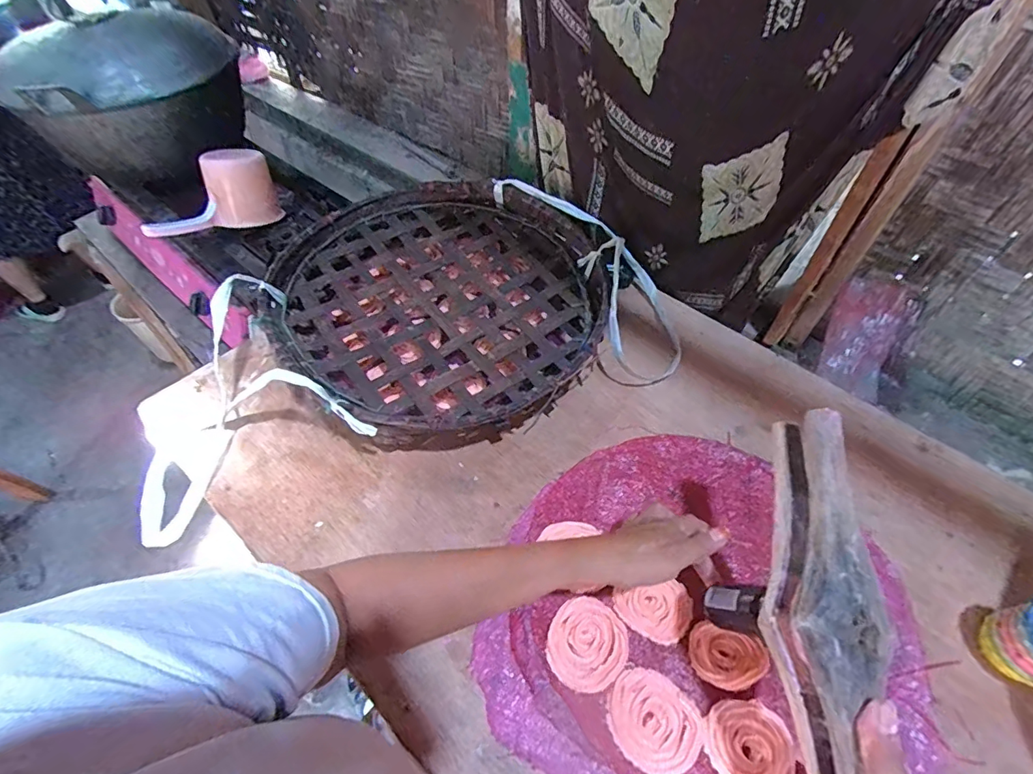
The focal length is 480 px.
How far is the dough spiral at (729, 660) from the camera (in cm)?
45.0
